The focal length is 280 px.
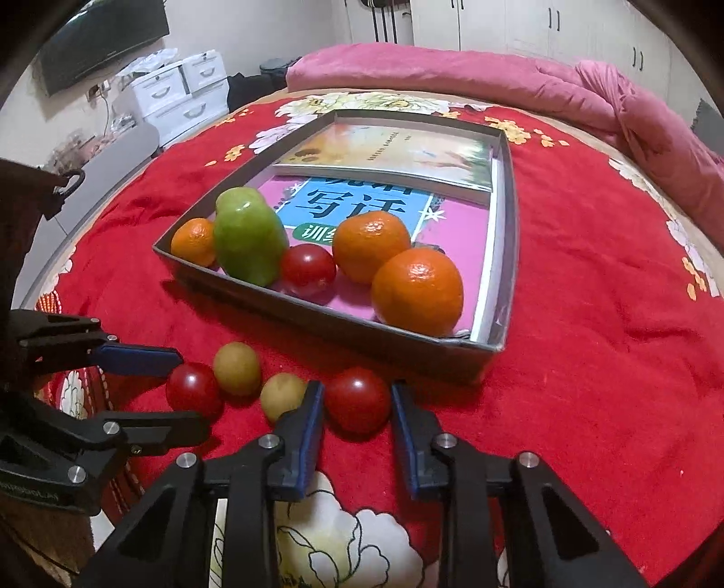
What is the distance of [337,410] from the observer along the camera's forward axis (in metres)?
0.107

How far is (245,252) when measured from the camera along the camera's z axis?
0.132 meters

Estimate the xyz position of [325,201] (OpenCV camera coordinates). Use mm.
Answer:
(-26, -91, 205)

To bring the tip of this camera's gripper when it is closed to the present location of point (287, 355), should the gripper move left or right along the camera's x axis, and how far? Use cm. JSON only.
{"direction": "left", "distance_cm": 3.7}

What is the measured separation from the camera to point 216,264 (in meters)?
0.175

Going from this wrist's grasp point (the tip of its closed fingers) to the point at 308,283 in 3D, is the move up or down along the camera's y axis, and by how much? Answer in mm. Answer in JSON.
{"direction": "up", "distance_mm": 53}

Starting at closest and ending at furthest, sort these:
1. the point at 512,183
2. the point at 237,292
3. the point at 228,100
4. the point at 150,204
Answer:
the point at 237,292 → the point at 512,183 → the point at 150,204 → the point at 228,100

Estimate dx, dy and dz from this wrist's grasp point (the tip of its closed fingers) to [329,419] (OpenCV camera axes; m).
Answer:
(-0.014, 0.009, -0.013)

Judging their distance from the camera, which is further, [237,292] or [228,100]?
[228,100]

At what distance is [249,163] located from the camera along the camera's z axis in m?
0.218

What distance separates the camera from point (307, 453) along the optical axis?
7.8 centimetres

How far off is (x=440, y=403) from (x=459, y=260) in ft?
0.293

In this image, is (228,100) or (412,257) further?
(228,100)

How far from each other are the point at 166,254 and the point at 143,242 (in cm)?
12.8

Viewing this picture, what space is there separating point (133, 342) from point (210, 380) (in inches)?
3.59

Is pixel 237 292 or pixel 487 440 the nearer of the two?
pixel 487 440

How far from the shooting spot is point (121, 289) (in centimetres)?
17.8

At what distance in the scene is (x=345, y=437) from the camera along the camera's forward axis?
11.1 cm

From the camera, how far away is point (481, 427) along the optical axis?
0.104 meters

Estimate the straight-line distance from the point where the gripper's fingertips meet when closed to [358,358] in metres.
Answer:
0.017

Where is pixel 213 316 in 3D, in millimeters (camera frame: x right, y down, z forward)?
(-89, 0, 154)

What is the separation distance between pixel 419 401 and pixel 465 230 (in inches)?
4.81

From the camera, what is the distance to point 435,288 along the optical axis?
0.341 ft

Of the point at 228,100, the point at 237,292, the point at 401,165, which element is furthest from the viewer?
the point at 228,100

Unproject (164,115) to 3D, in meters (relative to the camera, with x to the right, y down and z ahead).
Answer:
(-0.918, -0.949, 0.800)

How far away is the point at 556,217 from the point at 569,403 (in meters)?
0.154

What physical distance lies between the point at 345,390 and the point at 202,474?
0.207 feet
